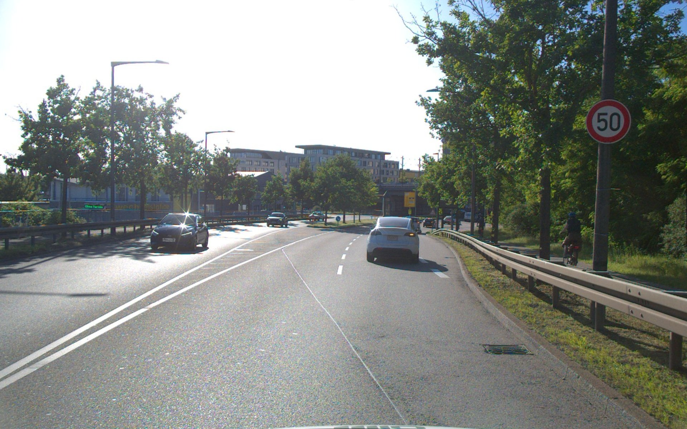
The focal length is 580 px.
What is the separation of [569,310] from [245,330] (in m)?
5.17

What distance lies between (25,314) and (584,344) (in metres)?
7.79

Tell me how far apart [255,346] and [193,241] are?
17610mm

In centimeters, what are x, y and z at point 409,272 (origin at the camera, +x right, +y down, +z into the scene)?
(181, 178, 1745)

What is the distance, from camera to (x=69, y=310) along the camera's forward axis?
30.0 ft

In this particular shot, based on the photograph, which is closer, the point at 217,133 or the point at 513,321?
the point at 513,321

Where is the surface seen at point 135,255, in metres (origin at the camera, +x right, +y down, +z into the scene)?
(-7.54, 1.51, 20.42)

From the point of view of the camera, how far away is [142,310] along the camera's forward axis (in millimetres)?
9277

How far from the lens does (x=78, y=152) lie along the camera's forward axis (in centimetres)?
2373

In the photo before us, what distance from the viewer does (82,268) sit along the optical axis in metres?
15.5

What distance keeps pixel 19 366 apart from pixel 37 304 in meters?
4.24

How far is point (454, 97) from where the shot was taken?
22.3m

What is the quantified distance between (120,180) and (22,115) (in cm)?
1160

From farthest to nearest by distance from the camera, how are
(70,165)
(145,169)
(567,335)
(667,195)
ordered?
(145,169) → (70,165) → (667,195) → (567,335)

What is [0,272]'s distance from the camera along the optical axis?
1391 cm

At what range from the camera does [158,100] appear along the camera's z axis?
37908 millimetres

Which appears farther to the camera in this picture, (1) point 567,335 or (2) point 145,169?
(2) point 145,169

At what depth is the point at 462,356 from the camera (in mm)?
6670

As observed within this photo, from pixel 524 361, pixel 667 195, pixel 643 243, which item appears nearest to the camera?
pixel 524 361

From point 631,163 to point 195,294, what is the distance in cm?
2201

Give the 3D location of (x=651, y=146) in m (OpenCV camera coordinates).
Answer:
(13.15, -2.71, 25.18)

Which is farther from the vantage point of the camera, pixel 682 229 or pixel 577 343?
pixel 682 229

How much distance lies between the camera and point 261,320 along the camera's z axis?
8711 mm
